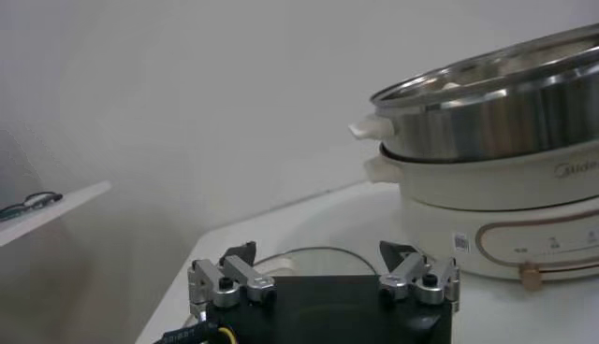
Query: Guess how far the steamer at (496, 150) is from the lens.
[a] 27.6 cm [b] 43.8 cm [c] 10.9 cm [d] 17.4 cm
Result: [a]
Query: camera to the white bar handle at (283, 264) distance pls
[a] 38.6 cm [b] 21.8 cm [c] 12.3 cm
Result: [a]
Query: Estimate the distance that separates the steamer at (496, 150) and point (457, 53).
[a] 23.1 cm [b] 50.7 cm
Result: [b]
